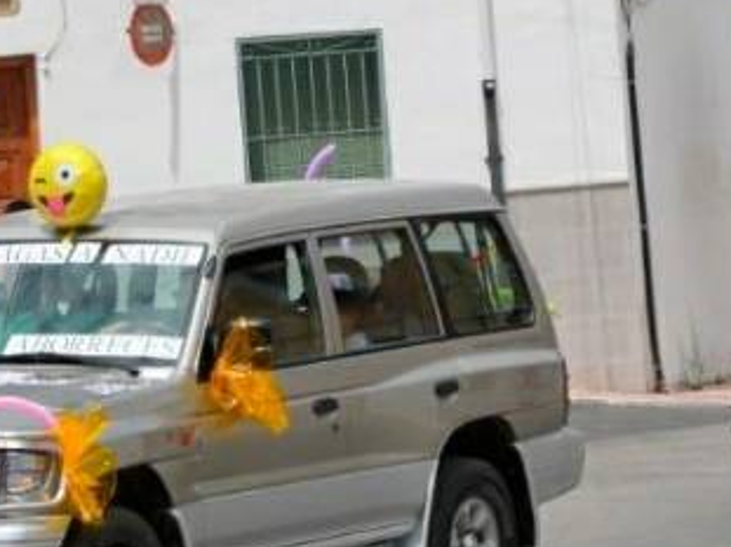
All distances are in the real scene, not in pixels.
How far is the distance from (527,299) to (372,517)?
167 centimetres

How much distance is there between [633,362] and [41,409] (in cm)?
1650

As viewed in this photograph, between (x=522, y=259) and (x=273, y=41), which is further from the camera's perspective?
(x=273, y=41)

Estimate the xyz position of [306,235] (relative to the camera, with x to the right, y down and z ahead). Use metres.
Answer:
(-0.23, -0.15, 12.87)

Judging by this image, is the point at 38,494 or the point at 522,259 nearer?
the point at 38,494

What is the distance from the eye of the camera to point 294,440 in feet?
40.7

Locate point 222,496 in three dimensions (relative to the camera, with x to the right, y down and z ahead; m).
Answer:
(-0.52, 0.80, 12.01)

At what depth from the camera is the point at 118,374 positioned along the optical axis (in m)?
11.9

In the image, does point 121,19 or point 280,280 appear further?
point 121,19

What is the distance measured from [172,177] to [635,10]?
413 cm

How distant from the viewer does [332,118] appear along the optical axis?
27712 millimetres

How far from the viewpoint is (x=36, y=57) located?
28.1 metres

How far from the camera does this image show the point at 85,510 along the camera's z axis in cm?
1111

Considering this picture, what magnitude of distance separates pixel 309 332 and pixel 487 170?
1462 cm

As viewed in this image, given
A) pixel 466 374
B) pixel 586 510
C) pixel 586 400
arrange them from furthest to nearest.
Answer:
pixel 586 400 > pixel 586 510 > pixel 466 374

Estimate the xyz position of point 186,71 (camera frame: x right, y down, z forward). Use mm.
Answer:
(-1497, -1695, 27857)

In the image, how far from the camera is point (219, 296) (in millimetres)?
12276

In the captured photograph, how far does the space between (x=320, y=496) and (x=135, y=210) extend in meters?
1.33

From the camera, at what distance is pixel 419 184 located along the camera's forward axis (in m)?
13.9

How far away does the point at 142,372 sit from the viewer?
1194 cm

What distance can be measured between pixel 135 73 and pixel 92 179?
1550cm

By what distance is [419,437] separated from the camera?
13.1 m

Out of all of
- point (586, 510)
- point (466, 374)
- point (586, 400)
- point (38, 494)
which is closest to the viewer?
point (38, 494)
